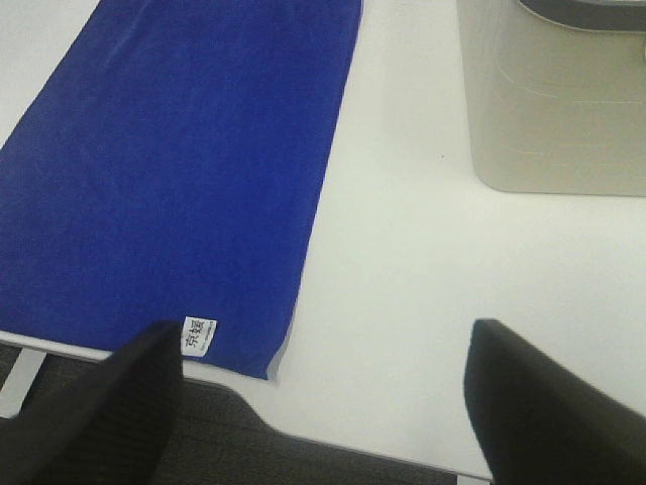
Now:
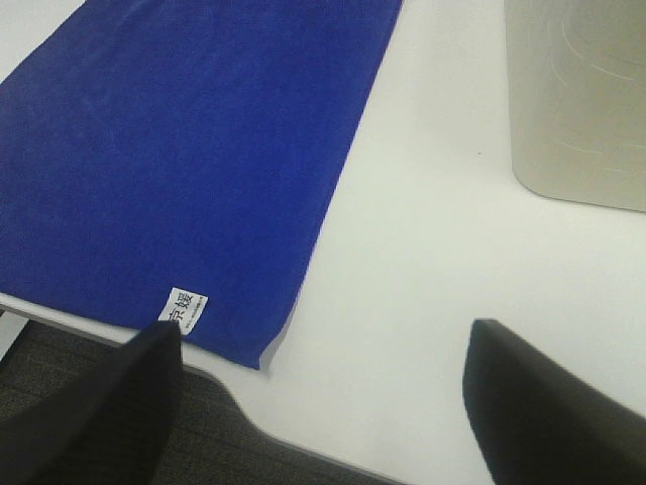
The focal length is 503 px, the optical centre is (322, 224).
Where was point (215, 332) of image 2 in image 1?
[226, 351]
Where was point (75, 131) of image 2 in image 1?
[79, 182]
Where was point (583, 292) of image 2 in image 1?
[542, 275]
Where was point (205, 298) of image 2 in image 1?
[214, 322]
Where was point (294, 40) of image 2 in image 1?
[265, 66]
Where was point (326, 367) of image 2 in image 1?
[325, 369]
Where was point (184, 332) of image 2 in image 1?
[200, 354]
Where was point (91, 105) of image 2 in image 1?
[89, 155]
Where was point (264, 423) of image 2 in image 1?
[278, 424]
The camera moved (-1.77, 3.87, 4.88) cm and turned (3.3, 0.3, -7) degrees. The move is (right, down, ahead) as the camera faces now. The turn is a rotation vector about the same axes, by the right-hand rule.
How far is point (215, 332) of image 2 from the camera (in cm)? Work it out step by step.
In image 1: (226, 351)
Lens distortion: small
Corrected for the turn = (226, 351) rotated by (-3.3, -0.3, 7) degrees = (205, 369)
Parallax in y = 369 - 332 = 37 px
Pixels from centre = 369 - 224 = 145 px
Depth = (focal length × move down - pixels from centre × move ahead) / parallax = (503 × 3.87 - 145 × 4.88) / 37 = (1946.61 - 707.6) / 37 = 1239.01 / 37 = 33.5 cm
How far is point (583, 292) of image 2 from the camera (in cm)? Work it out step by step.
In image 1: (542, 275)
Lens distortion: small
Corrected for the turn = (542, 275) rotated by (-3.3, -0.3, 7) degrees = (531, 331)
Parallax in x = 531 - 583 = -52 px
Pixels from centre = 531 - 322 = 209 px
Depth = (focal length × move right - pixels from centre × move ahead) / parallax = (503 × (-1.77) - 209 × 4.88) / (-52) = (-890.31 - 1019.92) / (-52) = -1910.23 / (-52) = 36.7 cm
